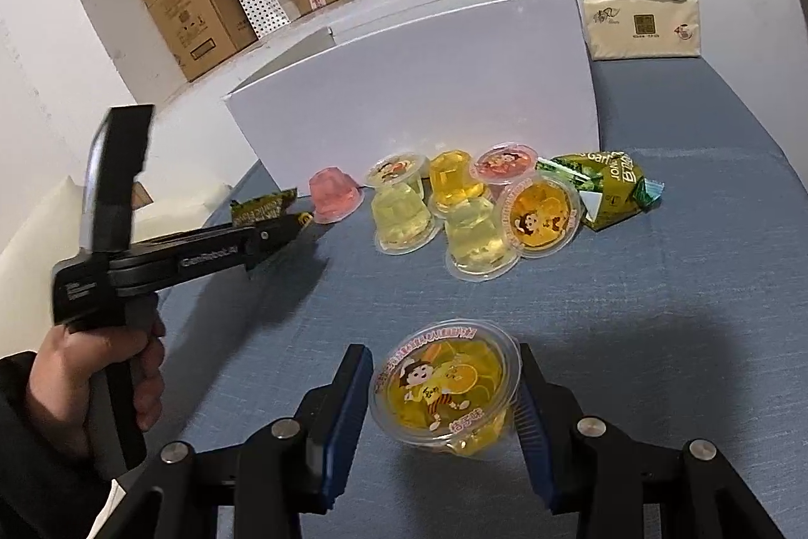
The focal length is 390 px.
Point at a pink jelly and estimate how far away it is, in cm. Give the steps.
Location: (333, 193)
Edges: (331, 167), (341, 220)
Span in pixels = sqrt((341 - 331)**2 + (220 - 167)**2) = 54 px
Physical span ~ 4.4 cm
Depth = focal length * physical span / span in pixels = 390 * 4.4 / 54 = 31.8 cm
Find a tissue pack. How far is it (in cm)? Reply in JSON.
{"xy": [642, 24], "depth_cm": 31.0}
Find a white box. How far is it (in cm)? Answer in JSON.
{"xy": [430, 99], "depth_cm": 24.4}
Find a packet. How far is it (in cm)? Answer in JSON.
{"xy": [261, 207], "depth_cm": 26.8}
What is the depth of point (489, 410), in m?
0.099
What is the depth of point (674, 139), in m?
0.236
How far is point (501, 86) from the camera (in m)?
0.225
